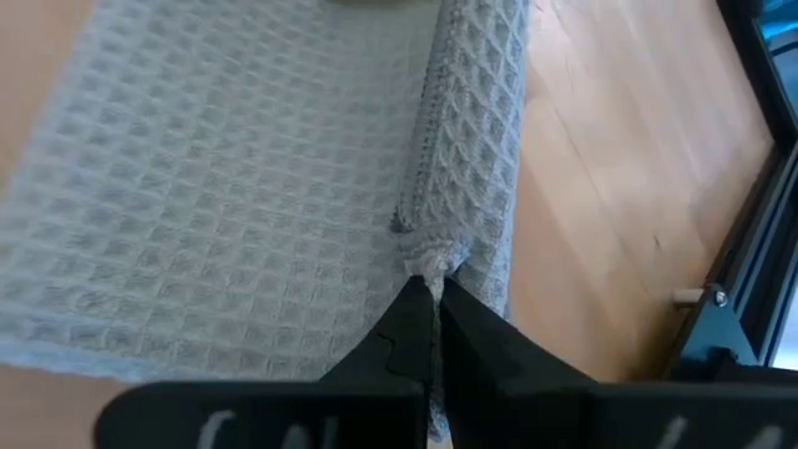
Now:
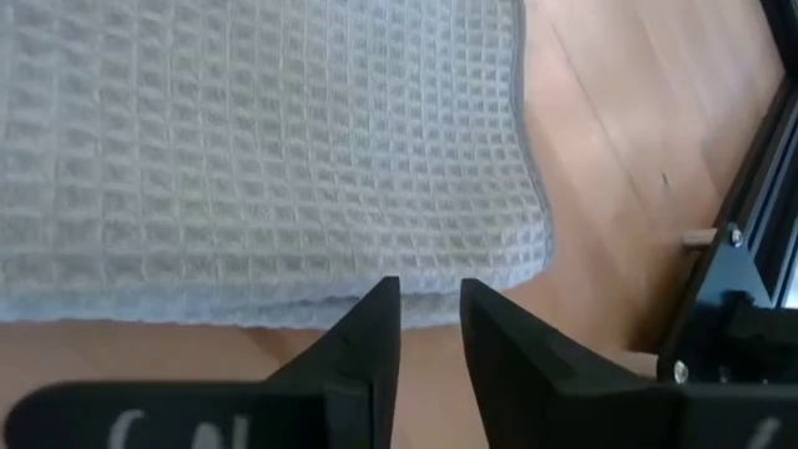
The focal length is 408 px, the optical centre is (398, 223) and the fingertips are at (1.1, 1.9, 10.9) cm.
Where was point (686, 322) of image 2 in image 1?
[671, 373]
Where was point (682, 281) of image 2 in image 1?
[673, 336]
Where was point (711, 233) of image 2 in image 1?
[698, 293]
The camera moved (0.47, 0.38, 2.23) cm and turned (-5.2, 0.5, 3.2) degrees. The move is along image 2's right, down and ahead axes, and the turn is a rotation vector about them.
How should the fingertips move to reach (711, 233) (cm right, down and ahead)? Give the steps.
In image 1: (698, 293)
Lens distortion: small
With the camera's turn undone = (698, 293) rotated by (5.2, -0.5, -3.2) degrees = (692, 239)
Shift in x = 692 − 711 = -19 px
Pixels from centre = 692 − 398 = 294 px
Depth = (focal length × move right − pixels from centre × move ahead) ÷ shift = (408 × 0.47 − 294 × 2.23) ÷ (-19) = (191.76 − 655.62) ÷ (-19) = -463.86 ÷ (-19) = 24.4 cm
Right of the camera ≈ 19.0 cm
Down from the camera ≈ 0.6 cm
Offset = (right, down, depth) − fingertips = (19.0, 0.6, 24.4) − (1.1, 1.9, 10.9) = (17.9, -1.3, 13.5) cm
If I closed now, would that point be between the fingertips? no
